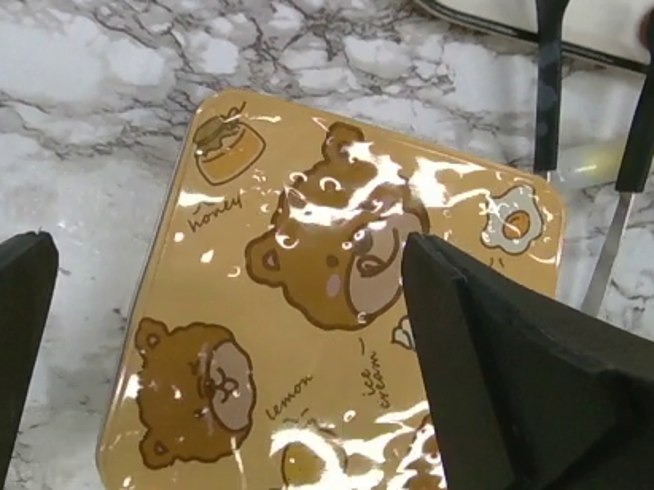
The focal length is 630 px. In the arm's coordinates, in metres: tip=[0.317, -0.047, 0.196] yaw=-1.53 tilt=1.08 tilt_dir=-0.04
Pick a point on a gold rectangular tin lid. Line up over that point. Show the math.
Gold rectangular tin lid: at (269, 417)
Where the gripper would land: (200, 269)
Gap right in the picture ≈ 0.030 m
Gap up in the picture ≈ -0.061 m
Picture right, in the arm's axes = (cos(yaw), sin(yaw)) = (cos(-1.53), sin(-1.53)) = (0.041, -0.999)
Picture up, in the arm's axes = (-sin(yaw), cos(yaw)) = (0.999, 0.041)
Move = gap right · picture right + gap up · picture up = 0.030 · (0.041, -0.999) + (-0.061) · (0.999, 0.041) = (-0.060, -0.032) m
New position = tip + move = (0.317, -0.047) + (-0.060, -0.032) = (0.257, -0.079) m
Distance to move = √((-0.060)² + (-0.032)²) = 0.068 m
Lined up before the move (within 0.02 m)? 0.068 ≥ 0.02, so no
